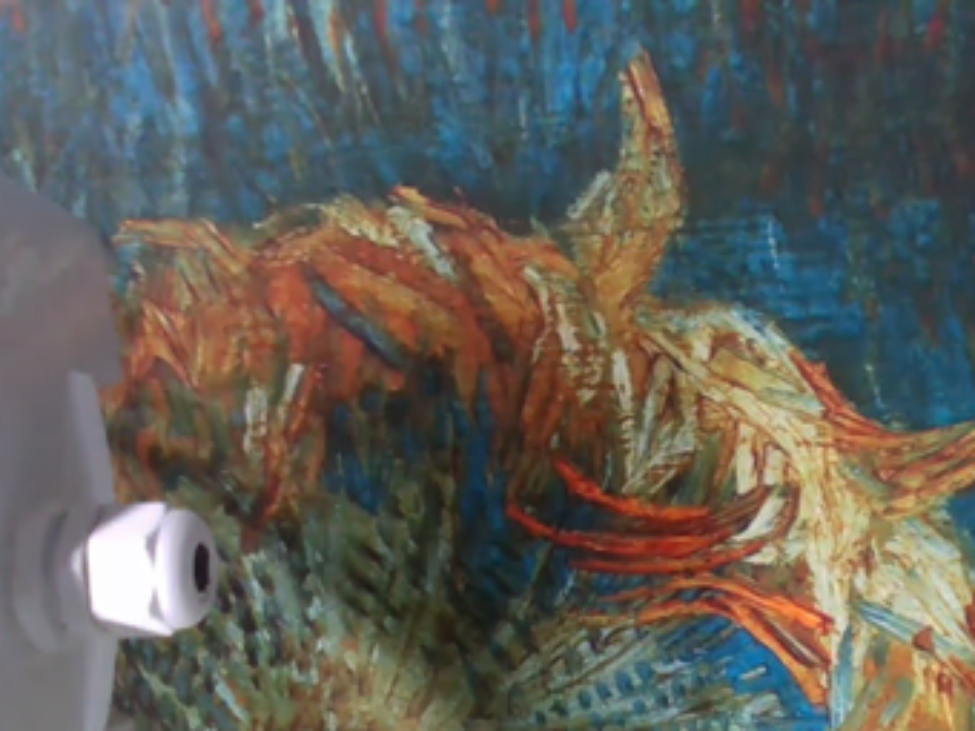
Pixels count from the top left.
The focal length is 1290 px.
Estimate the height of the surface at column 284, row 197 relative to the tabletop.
Its height is 0.0 cm.
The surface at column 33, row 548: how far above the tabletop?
It's 16.3 cm up.
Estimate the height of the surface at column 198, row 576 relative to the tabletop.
Its height is 15.0 cm.
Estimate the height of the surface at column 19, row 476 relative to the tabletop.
It's 15.9 cm up.
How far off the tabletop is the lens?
It's 42.8 cm up.
